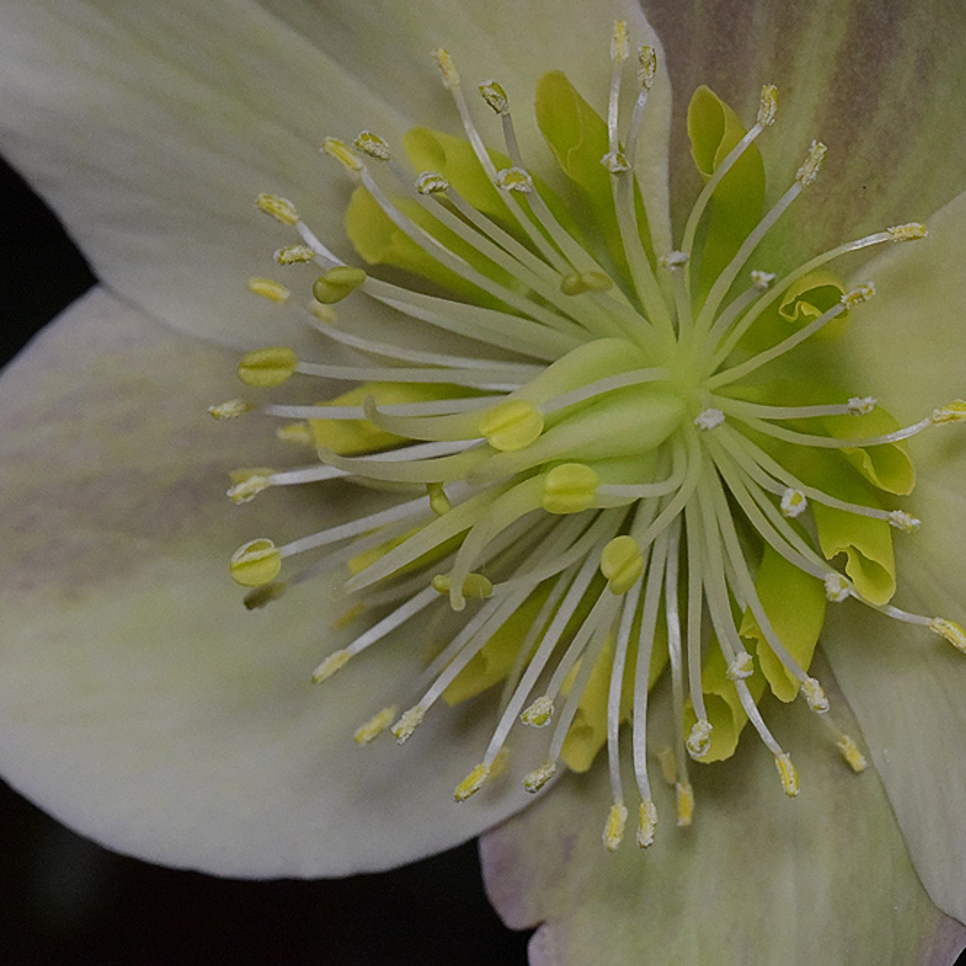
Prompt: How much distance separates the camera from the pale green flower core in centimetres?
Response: 7.5 cm

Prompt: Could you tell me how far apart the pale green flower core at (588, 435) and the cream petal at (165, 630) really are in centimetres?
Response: 1.5 cm

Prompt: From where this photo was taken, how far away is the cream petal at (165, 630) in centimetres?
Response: 7.9 cm

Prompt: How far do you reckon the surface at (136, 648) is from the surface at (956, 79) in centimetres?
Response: 3.1 cm

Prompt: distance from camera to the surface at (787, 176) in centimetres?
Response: 7.3 cm

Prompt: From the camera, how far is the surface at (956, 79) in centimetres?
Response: 6.8 cm

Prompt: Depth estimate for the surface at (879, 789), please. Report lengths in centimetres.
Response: 7.2 cm

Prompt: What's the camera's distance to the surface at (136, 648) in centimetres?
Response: 7.9 cm

